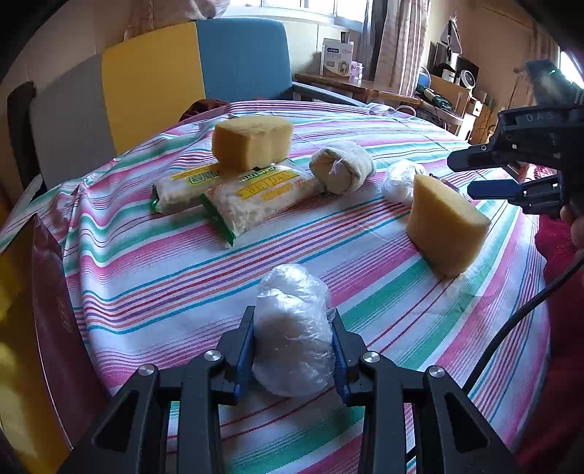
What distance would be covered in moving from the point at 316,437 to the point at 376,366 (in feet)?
0.172

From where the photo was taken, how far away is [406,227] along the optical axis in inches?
7.42

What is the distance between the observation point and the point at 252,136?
17.1 centimetres

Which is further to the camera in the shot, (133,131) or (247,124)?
(133,131)

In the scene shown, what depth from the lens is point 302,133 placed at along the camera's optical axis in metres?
0.319

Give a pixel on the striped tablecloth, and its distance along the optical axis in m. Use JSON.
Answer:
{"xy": [182, 277], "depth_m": 0.141}

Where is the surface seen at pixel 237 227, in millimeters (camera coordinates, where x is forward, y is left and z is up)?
(160, 39, 20)

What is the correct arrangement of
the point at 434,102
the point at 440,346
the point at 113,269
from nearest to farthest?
the point at 440,346
the point at 113,269
the point at 434,102

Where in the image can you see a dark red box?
(47, 310)

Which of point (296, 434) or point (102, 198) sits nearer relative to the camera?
point (296, 434)

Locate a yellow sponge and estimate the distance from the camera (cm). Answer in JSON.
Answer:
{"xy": [446, 226], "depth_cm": 13.2}

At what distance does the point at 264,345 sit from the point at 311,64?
145.9 centimetres

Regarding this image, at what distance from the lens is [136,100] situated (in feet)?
1.660

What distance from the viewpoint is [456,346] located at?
0.366 feet

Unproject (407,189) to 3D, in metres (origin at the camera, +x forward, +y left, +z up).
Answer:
(0.188, -0.113, 0.064)

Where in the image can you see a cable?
(507,326)

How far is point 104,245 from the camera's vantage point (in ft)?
0.518

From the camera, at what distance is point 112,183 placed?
0.227 m

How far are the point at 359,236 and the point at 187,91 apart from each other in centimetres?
82.7

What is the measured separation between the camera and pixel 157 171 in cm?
22.9

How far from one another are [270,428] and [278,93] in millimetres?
1013
